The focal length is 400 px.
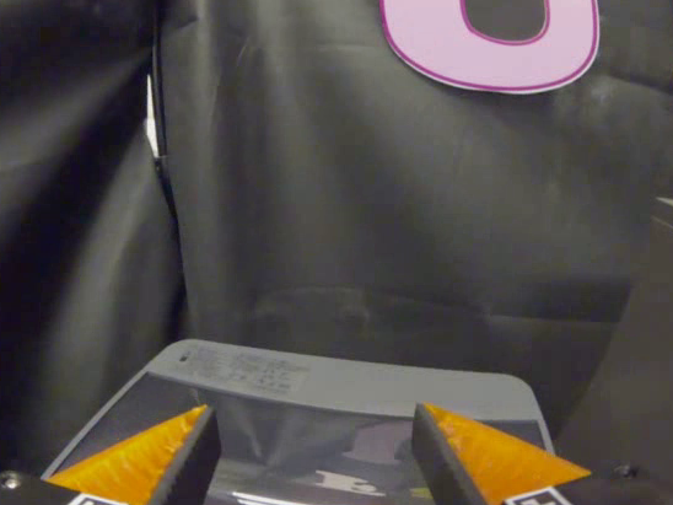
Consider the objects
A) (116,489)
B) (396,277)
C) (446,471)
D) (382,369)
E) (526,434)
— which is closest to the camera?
(116,489)

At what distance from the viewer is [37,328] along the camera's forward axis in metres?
0.332

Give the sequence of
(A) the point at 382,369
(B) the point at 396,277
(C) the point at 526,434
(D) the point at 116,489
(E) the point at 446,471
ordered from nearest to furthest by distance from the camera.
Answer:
1. (D) the point at 116,489
2. (E) the point at 446,471
3. (C) the point at 526,434
4. (A) the point at 382,369
5. (B) the point at 396,277

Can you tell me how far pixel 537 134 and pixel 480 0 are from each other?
18.7 centimetres

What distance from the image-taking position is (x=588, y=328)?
1.491 feet

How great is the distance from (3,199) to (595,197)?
624mm

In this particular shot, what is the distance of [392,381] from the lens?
0.345 metres

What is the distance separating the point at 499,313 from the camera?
472 millimetres

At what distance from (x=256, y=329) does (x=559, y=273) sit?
15.67 inches

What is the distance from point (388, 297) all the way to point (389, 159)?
7.44 inches

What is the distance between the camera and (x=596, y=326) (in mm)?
451

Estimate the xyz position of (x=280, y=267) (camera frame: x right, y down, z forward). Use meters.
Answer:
(-0.067, 0.020, 0.481)

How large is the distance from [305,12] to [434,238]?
333mm

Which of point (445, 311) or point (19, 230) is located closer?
point (19, 230)

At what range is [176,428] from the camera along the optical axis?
123 millimetres

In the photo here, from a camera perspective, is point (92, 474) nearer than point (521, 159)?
Yes

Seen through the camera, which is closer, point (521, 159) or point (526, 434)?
point (526, 434)

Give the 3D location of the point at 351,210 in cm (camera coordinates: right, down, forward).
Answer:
(1.7, -5.4, 45.4)

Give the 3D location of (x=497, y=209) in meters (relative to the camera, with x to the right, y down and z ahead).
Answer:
(0.183, -0.055, 0.427)

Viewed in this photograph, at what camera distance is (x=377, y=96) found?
40.6cm

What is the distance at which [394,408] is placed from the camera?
1.024 ft

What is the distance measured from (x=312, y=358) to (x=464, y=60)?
15.17 inches

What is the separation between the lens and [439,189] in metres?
0.431
